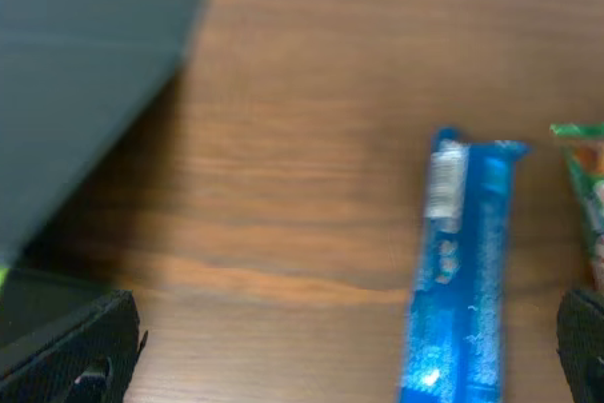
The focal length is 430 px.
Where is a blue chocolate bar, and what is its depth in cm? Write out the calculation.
Location: (454, 344)
Edge pixels: (418, 266), (502, 275)
Apparent size = √((502 - 418)² + (275 - 266)²) = 84 px
True size ≈ 4.3 cm
Distance = focal length × true size / apparent size = 430 × 4.3 / 84 = 22.0 cm
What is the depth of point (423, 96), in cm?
28.6
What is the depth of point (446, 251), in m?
0.229
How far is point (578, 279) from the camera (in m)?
0.239
